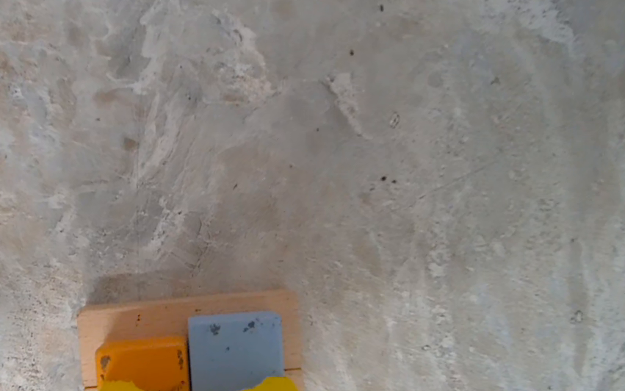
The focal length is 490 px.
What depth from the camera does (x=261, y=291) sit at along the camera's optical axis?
0.172 m

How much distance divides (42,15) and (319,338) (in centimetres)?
14.9

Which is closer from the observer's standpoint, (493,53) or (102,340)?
(102,340)

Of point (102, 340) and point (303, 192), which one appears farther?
point (303, 192)

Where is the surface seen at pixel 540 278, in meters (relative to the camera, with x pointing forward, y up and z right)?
(0.205, -0.030, 0.080)

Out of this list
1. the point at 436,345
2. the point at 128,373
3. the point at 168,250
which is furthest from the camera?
the point at 436,345

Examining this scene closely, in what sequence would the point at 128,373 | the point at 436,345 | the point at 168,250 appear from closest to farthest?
the point at 128,373 → the point at 168,250 → the point at 436,345

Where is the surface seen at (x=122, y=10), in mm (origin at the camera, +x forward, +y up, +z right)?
(176, 62, -70)

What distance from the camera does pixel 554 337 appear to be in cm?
20.4

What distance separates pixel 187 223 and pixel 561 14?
0.500 feet

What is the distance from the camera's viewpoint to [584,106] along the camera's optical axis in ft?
0.700

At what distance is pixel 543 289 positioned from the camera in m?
0.204

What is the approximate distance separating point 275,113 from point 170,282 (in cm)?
6.9

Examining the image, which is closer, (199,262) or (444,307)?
(199,262)

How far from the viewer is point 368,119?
194mm

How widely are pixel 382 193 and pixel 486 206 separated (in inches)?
1.52

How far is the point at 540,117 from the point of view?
0.209 m

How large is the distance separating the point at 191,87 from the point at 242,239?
5.5 centimetres

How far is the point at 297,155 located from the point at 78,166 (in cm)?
7.9

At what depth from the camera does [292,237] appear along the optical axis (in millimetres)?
184

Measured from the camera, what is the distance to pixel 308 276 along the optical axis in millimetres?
184

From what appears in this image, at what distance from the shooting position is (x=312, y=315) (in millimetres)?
183

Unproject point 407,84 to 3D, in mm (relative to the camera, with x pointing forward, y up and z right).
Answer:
(199, 36, 31)
